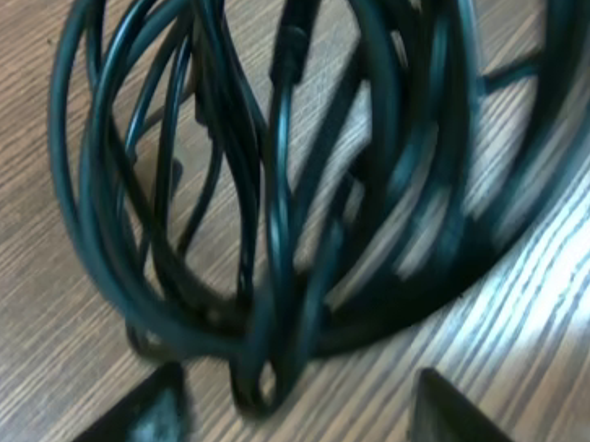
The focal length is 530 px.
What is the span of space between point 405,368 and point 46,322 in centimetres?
15.8

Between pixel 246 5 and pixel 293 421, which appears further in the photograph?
pixel 246 5

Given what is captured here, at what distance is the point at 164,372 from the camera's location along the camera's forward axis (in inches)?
3.39

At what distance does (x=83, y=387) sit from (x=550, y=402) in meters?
0.225

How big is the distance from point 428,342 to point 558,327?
82 mm

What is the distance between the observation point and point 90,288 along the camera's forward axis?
217 millimetres

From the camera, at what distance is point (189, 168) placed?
240mm

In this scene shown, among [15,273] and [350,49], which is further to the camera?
[350,49]

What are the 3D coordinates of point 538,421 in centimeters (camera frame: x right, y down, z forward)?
(12.4, 10.2, 26.7)

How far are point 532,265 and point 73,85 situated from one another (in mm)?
249

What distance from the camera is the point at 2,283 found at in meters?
0.208

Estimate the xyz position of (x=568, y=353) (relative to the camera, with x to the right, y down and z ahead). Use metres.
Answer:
(0.147, 0.071, 0.281)

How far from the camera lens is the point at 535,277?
0.286 m

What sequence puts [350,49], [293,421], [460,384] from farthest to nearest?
1. [350,49]
2. [460,384]
3. [293,421]

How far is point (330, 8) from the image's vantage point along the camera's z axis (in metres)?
0.282

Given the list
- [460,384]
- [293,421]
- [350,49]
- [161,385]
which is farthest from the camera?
[350,49]

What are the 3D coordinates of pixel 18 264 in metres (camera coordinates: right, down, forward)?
(-0.109, 0.017, 0.211)

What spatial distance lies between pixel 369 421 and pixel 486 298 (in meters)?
0.090

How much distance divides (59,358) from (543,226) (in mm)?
253

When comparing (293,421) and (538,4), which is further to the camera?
(538,4)

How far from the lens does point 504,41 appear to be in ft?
1.035

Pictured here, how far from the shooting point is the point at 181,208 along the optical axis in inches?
9.26

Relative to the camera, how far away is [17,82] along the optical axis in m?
0.225
